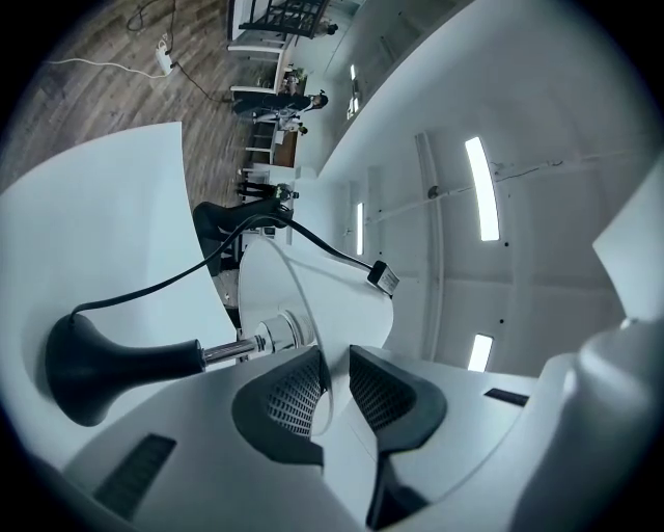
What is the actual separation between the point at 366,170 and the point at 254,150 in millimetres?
3114

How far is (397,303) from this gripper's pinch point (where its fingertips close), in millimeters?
3531

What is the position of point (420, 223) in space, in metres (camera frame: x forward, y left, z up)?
(2.757, -1.675, 0.835)

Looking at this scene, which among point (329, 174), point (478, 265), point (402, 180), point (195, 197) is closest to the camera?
point (195, 197)

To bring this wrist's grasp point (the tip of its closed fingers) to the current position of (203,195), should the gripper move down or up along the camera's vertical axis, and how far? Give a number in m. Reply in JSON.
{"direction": "up", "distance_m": 1.035}

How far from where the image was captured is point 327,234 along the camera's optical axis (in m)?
4.623

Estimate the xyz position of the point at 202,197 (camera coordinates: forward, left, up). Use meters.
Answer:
(1.667, 1.784, 0.941)

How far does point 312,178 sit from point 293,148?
118.8cm

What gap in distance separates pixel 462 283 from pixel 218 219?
319.5 centimetres

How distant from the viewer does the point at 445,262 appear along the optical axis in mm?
2382

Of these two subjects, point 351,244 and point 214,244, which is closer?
point 214,244

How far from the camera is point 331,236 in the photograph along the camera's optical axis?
4.680 m

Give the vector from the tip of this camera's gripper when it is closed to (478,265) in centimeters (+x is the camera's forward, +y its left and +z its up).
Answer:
(176.4, -217.4, 7.7)

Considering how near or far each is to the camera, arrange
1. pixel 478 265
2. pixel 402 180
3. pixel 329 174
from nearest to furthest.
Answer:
pixel 478 265 < pixel 402 180 < pixel 329 174

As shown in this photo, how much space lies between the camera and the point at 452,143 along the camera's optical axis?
195.7 centimetres

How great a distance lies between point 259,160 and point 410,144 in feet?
13.257

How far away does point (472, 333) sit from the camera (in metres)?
1.865

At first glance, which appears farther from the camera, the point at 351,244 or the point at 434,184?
the point at 351,244

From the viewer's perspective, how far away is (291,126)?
12.203 feet

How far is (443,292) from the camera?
2398 mm

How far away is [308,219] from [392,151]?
283.7 cm

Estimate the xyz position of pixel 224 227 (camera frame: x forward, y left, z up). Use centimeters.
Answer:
(105.4, 84.6, 31.0)

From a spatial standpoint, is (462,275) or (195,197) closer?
(195,197)

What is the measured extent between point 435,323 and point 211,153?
4398 millimetres

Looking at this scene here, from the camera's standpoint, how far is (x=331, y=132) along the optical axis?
4.405 m

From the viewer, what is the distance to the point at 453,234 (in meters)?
2.235

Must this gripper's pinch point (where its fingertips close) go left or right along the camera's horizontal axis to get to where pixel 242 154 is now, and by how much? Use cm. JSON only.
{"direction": "left", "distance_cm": 229.0}
